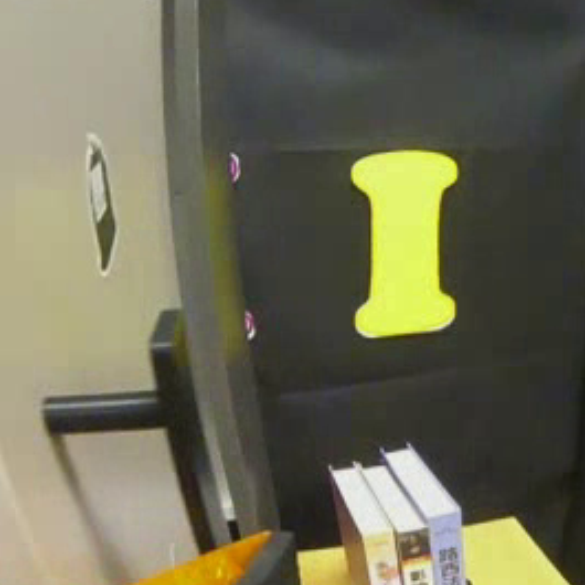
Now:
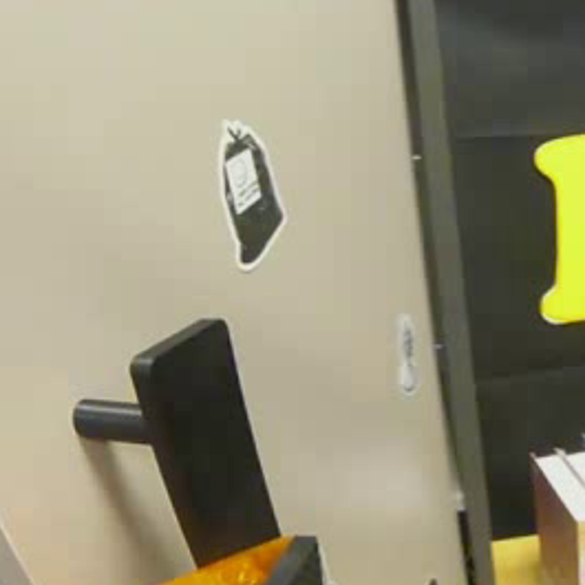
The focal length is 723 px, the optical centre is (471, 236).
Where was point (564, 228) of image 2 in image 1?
[378, 243]
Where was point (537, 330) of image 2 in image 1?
[338, 345]
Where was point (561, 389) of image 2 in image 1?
[359, 404]
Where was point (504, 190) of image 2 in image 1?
[315, 206]
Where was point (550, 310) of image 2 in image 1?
[364, 324]
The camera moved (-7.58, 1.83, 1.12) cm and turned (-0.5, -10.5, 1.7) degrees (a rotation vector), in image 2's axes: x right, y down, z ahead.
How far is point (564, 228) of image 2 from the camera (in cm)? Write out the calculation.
In image 1: (378, 243)
Lens distortion: small
With the camera's turn undone = (378, 243) rotated by (0.5, 10.5, -1.7) degrees = (511, 237)
Shift in x = 511 - 564 = -53 px
Pixels from centre = 511 - 471 = 40 px
Depth = (focal length · move right - pixels from centre · move ahead) / shift = (723 · (-7.58) - 40 · 1.12) / (-53) = (-5480.34 - 44.8) / (-53) = -5525.14 / (-53) = 104.2 cm
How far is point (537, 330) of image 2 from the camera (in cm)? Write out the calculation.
In image 1: (338, 345)
Lens distortion: too large to triangulate
Estimated depth ≈ 106.2 cm
